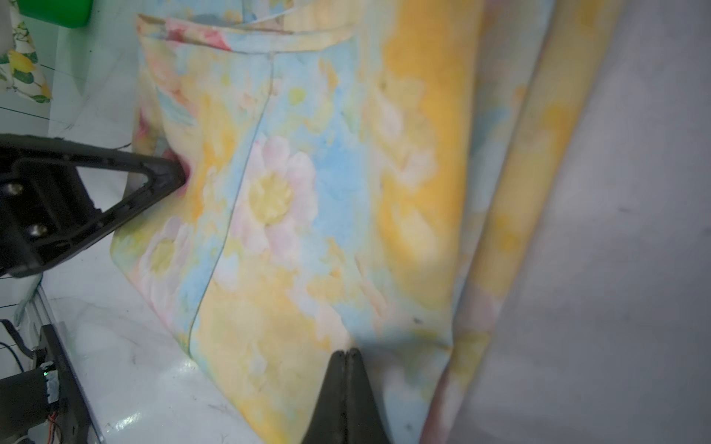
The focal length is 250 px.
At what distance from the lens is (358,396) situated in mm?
69

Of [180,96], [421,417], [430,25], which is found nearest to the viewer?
[430,25]

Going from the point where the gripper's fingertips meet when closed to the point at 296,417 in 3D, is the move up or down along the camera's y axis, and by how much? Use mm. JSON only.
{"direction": "down", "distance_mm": 33}

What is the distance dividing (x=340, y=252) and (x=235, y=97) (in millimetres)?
92

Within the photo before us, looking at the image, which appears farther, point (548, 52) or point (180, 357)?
point (180, 357)

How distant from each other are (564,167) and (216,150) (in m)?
0.152

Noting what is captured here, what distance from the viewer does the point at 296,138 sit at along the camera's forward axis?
0.350 ft

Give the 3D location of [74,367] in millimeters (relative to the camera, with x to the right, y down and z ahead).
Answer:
(-341, 173, 310)

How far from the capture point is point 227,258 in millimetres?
134

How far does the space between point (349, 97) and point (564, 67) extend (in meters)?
0.063

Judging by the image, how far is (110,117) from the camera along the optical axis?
26.4 cm

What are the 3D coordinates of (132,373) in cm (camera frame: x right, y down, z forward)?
(-19.3, 13.0, 22.3)

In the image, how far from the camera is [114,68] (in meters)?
0.260

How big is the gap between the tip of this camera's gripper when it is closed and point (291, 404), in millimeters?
41

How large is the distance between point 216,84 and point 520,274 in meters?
0.159

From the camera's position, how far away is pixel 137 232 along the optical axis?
0.570 feet

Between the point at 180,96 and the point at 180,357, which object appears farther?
the point at 180,357

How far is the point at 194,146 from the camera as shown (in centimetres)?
14.9

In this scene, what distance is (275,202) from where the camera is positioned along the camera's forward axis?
11.5 centimetres

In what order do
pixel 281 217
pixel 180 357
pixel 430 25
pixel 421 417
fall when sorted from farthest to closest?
1. pixel 180 357
2. pixel 281 217
3. pixel 421 417
4. pixel 430 25

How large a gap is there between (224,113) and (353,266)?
10.3 cm

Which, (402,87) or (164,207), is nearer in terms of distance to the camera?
(402,87)

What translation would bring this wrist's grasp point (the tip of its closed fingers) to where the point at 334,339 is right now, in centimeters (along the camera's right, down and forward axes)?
(-0.4, -0.5, 0.8)

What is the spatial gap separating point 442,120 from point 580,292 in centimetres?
6.1

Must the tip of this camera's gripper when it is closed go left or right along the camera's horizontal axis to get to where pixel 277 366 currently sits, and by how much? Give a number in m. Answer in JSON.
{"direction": "left", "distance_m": 0.031}

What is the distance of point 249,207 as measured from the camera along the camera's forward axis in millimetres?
124

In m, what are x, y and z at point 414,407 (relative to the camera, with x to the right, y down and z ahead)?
(0.024, 0.061, 0.086)
